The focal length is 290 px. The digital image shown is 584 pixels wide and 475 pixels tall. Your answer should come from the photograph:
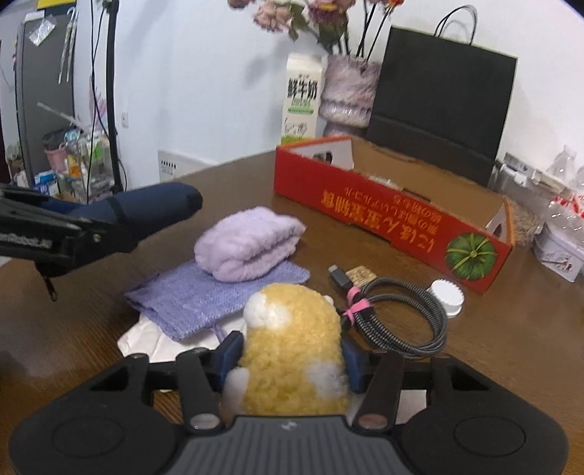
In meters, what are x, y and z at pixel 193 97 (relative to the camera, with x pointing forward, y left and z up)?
(0.924, 0.357, 0.524)

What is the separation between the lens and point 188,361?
0.083m

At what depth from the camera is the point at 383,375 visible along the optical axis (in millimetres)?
73

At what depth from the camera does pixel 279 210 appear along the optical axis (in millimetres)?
381

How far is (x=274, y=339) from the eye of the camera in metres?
0.110

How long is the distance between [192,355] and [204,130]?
101.2 cm

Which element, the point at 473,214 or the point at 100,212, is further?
the point at 473,214

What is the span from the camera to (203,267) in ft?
0.763

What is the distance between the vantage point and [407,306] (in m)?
0.245

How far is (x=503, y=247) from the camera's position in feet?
0.779

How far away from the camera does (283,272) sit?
0.826 feet

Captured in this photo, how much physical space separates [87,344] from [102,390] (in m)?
0.152

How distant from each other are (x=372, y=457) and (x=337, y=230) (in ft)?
1.039

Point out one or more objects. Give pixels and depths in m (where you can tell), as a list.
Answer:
- white cap (447, 296): 0.239 m
- coiled braided cable (400, 320)
- rolled lilac towel (247, 243): 0.224 m
- purple knitted cloth (197, 296): 0.196 m

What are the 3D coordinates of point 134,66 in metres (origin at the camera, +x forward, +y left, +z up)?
(1.068, 0.760, 0.867)

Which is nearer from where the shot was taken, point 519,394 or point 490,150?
point 519,394

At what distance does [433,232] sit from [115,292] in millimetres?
326
